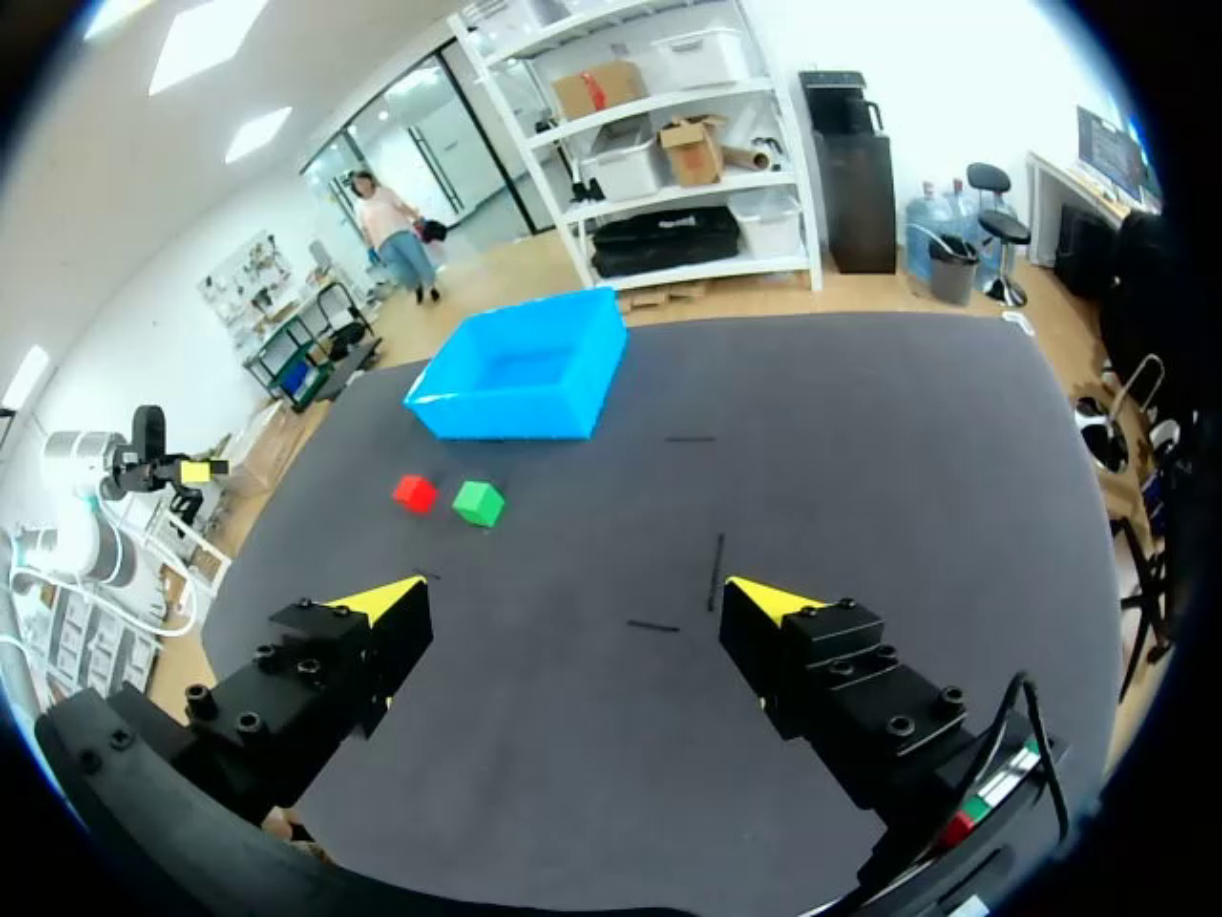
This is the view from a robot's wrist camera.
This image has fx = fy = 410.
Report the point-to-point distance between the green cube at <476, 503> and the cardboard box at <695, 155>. 152.5 cm
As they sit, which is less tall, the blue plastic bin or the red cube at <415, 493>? the red cube
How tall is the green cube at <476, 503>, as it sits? 2.8 cm
